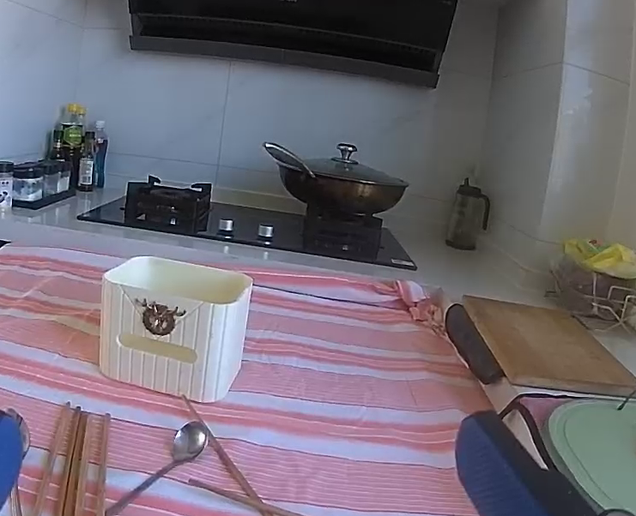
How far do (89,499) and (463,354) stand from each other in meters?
0.579

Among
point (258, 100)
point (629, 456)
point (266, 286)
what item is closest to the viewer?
point (629, 456)

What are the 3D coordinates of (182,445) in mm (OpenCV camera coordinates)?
(-125, 180, 469)

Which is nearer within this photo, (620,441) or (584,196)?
(620,441)

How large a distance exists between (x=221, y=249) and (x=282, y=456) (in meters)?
0.580

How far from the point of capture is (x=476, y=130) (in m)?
1.512

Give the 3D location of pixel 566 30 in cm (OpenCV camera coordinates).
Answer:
(56.0, -48.6, 98.6)

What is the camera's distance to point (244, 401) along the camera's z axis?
0.593 meters

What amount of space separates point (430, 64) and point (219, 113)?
626mm

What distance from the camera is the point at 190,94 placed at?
1471 millimetres

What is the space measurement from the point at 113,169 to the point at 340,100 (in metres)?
0.716

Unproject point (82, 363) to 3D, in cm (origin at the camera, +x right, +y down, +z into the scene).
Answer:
(-28.6, 13.2, 59.2)

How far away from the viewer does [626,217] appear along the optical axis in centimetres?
101.1

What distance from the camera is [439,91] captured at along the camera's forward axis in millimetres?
1485

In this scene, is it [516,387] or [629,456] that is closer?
[629,456]

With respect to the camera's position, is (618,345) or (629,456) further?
(618,345)

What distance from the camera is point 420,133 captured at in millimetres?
1513

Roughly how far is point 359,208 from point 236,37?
596mm

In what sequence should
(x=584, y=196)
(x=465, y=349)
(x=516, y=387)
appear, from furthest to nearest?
(x=584, y=196) > (x=465, y=349) > (x=516, y=387)

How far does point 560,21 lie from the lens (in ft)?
3.293

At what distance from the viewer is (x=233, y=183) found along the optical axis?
153.9 cm

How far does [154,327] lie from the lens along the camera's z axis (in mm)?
554

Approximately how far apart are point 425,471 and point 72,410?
1.233 feet
